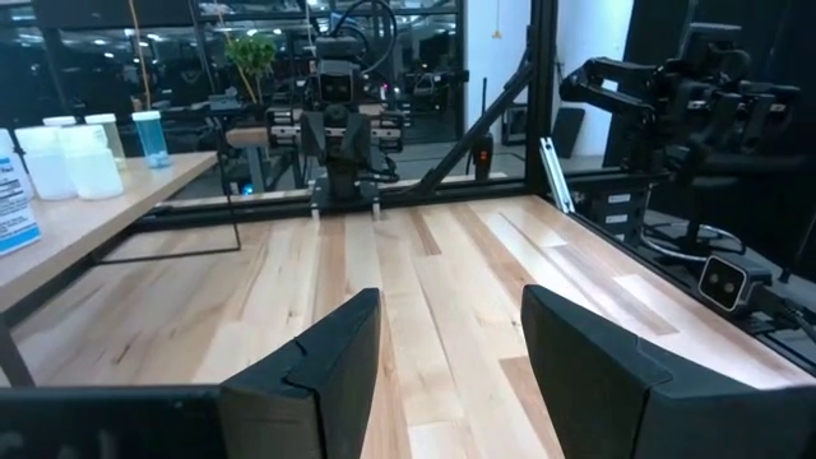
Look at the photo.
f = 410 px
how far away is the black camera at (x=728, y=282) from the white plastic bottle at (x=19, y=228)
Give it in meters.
0.565
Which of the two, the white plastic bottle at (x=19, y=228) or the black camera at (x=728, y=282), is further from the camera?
black camera
